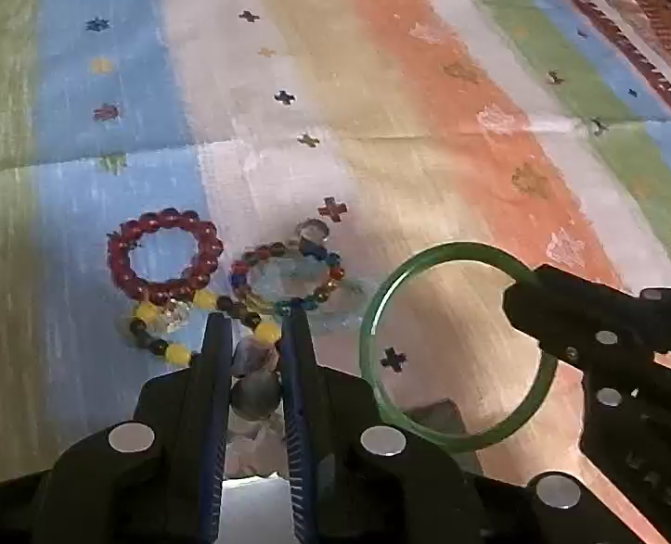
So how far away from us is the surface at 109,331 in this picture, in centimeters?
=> 30.6 centimeters
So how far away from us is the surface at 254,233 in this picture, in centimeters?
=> 36.7 centimeters
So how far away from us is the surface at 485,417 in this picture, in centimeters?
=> 34.0 centimeters
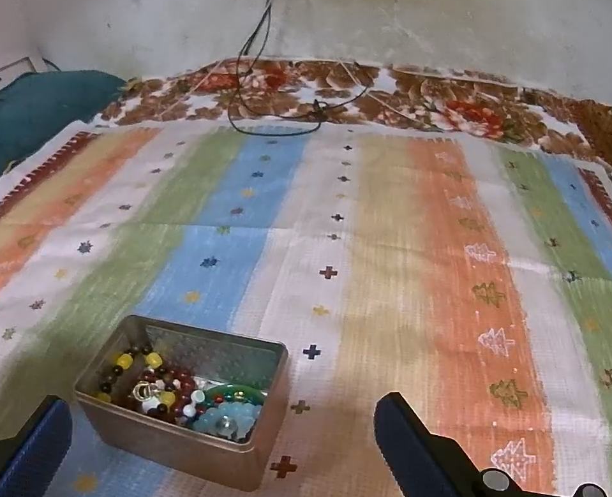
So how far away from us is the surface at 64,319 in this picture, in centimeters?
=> 37.2 centimeters
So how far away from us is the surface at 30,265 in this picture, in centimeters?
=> 45.4 centimeters
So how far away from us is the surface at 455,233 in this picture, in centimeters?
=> 50.6 centimeters
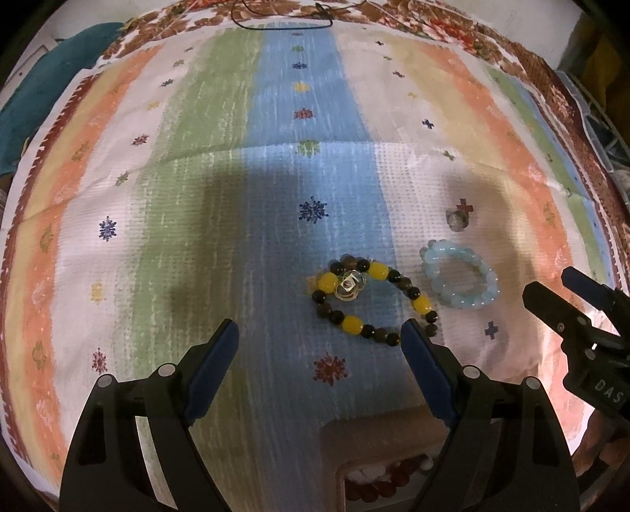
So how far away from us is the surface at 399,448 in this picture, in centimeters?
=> 12.7 centimeters
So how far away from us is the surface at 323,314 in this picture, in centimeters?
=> 15.9 centimeters
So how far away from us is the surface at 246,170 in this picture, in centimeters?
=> 18.6 centimeters
